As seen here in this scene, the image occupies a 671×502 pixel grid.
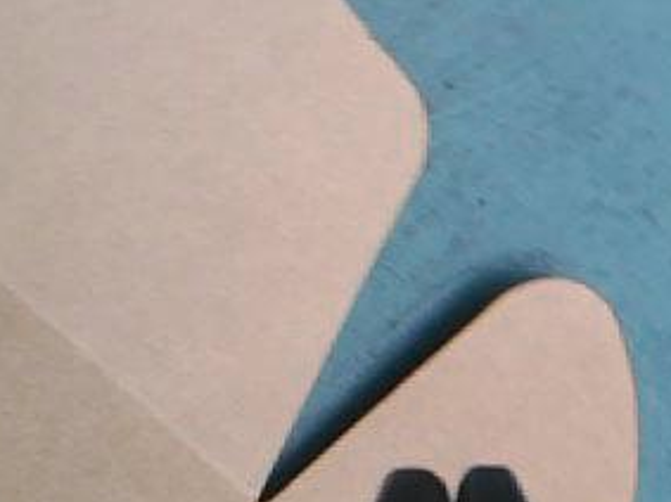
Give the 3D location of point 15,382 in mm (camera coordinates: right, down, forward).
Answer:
(-70, 29, 266)

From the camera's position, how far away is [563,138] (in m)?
0.297

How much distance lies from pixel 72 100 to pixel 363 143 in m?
0.068

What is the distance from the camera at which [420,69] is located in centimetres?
28.6

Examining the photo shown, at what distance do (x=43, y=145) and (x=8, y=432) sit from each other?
6.4cm

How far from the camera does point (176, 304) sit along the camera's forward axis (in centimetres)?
28.0

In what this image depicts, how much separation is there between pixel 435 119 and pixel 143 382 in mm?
95

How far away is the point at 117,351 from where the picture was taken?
0.278 meters

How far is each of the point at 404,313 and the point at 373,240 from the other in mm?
21

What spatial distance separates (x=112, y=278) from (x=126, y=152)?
0.096 feet

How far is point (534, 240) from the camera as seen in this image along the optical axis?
0.983ft

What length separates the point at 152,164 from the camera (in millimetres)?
274

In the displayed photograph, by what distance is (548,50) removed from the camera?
293 mm

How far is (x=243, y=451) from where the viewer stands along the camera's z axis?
286 millimetres

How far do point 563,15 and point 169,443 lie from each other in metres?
0.143

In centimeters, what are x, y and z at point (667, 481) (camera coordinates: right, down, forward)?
(9.1, 6.4, 31.7)

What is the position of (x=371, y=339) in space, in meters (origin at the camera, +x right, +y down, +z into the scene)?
(0.009, 0.022, 0.293)

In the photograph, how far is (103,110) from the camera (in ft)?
0.885
